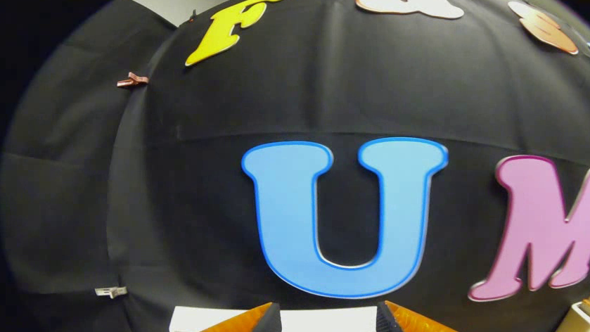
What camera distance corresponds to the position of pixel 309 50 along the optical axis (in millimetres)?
372

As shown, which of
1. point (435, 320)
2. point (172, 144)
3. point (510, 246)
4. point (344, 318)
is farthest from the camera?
point (172, 144)

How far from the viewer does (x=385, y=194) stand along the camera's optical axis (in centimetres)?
30.9

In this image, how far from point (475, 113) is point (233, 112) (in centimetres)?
42.2

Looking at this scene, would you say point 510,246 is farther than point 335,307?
No

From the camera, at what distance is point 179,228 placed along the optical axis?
494 millimetres

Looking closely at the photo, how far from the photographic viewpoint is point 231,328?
0.088m

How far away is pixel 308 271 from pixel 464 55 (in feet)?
1.713

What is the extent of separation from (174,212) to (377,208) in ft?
1.537

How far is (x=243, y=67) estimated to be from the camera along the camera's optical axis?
1.390 ft

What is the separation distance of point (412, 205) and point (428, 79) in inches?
9.15

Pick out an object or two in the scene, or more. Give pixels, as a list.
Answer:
- white toaster [578,326]

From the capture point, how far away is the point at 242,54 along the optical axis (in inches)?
16.84

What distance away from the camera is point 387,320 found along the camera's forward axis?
0.090 m

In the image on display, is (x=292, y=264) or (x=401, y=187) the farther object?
(x=292, y=264)

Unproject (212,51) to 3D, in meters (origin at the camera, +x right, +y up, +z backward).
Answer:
(-0.209, 0.323, -0.459)

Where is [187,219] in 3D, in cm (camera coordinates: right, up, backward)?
(-26.1, -12.9, -48.0)

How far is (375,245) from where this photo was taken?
0.314 metres
